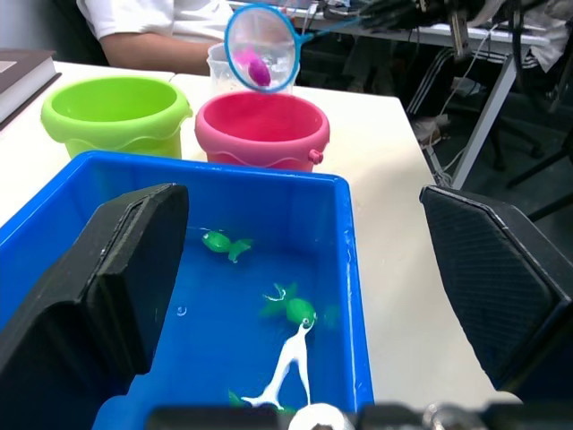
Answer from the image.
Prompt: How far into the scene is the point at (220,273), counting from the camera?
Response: 25.6 cm

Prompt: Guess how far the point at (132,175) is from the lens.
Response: 24.9 cm

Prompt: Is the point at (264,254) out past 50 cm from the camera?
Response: no

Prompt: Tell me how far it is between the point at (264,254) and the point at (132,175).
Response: 11.2 cm

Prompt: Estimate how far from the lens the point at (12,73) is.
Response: 47.7 cm

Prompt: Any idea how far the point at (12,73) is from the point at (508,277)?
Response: 62.3 cm

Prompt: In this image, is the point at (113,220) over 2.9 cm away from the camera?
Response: yes

